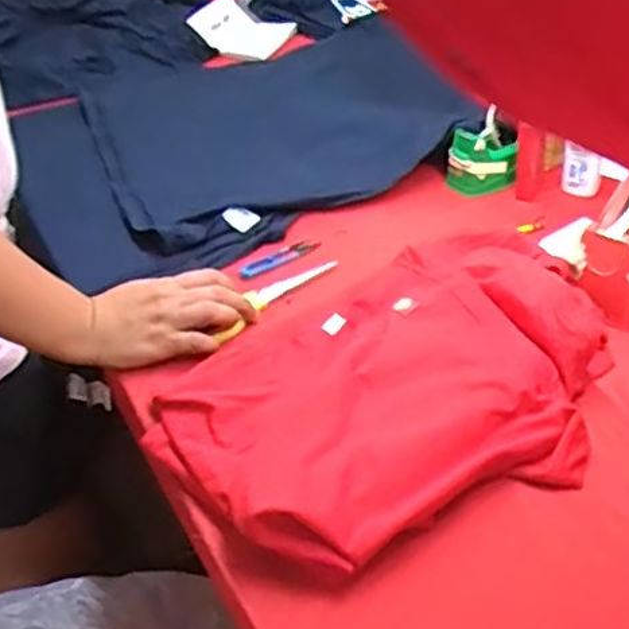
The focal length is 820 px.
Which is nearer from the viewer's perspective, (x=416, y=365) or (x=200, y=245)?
(x=416, y=365)

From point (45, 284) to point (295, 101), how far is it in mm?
533

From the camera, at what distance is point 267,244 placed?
0.91m

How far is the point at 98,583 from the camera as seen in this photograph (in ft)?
2.60

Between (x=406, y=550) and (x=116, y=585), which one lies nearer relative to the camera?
(x=406, y=550)

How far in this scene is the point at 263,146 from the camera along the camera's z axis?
3.900 ft

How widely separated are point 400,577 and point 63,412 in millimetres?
482

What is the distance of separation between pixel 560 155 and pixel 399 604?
618 millimetres

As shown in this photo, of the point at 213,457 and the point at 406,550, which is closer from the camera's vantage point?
the point at 406,550

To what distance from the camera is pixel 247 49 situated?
1469 mm

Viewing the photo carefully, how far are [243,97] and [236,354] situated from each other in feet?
1.98

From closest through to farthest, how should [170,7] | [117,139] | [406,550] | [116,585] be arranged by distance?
[406,550] < [116,585] < [117,139] < [170,7]

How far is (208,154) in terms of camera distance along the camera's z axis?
116.6 centimetres

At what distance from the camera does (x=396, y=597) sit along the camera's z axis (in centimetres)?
57.6

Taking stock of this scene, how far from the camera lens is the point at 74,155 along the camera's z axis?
1016mm

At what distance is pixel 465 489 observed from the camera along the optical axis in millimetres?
621

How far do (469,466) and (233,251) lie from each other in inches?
16.48

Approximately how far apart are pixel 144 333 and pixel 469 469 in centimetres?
32.1

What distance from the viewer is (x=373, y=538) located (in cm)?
59.2

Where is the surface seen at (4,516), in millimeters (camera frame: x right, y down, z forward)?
(-358, 234, 971)

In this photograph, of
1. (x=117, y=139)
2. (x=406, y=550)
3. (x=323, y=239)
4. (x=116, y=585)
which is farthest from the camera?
(x=117, y=139)

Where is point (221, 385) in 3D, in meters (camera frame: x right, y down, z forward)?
(-0.080, 0.062, 0.715)

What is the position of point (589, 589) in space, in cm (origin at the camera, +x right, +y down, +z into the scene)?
(19.6, 19.6, 57.5)
